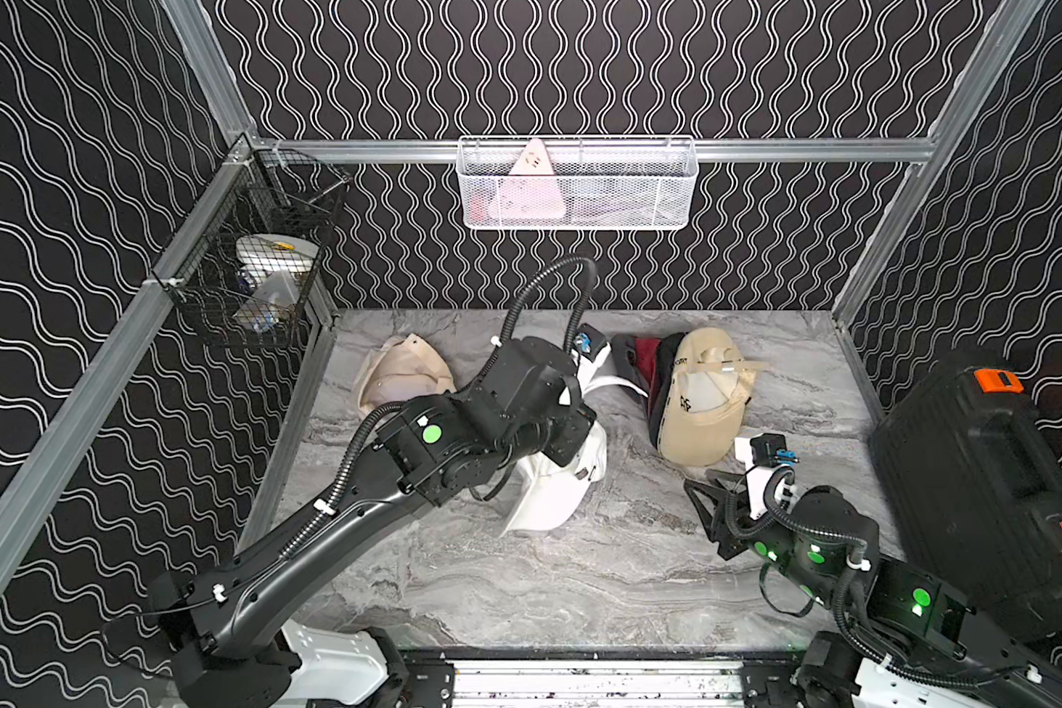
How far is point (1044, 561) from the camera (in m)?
0.64
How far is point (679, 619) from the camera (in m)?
0.83
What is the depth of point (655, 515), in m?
0.93
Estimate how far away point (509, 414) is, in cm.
45.9
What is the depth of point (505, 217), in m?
0.92
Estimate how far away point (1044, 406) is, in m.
0.74
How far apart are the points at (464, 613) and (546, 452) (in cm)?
39.2
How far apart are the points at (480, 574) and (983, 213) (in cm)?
97.7
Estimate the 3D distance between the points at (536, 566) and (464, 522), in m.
0.14
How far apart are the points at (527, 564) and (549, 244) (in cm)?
63.6
